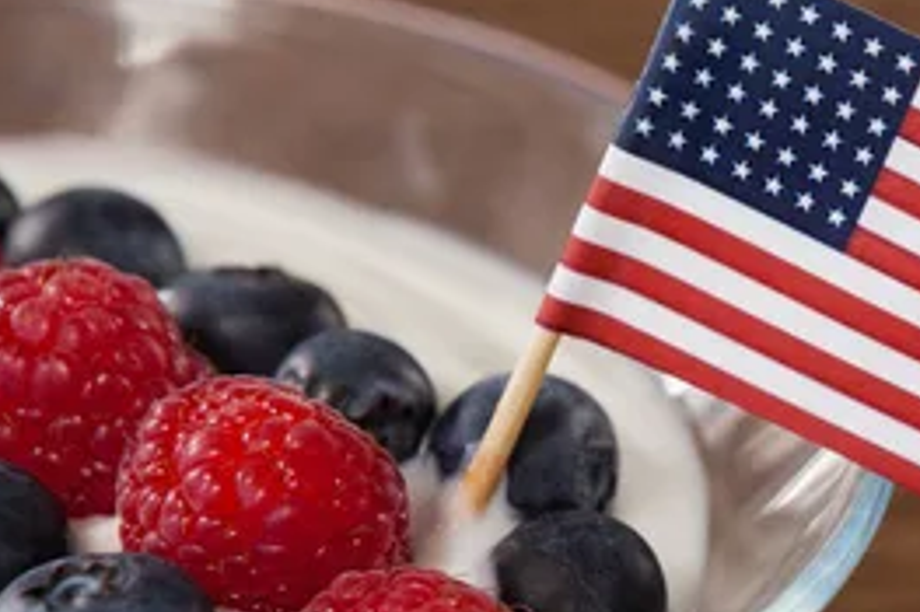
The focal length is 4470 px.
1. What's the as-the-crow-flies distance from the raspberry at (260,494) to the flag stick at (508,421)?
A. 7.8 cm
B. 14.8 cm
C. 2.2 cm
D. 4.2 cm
C. 2.2 cm
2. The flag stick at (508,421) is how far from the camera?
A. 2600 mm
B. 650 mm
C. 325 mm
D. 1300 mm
C. 325 mm
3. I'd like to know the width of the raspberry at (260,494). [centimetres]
2.0 cm.
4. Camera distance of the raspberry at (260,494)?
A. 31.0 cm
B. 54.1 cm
A. 31.0 cm
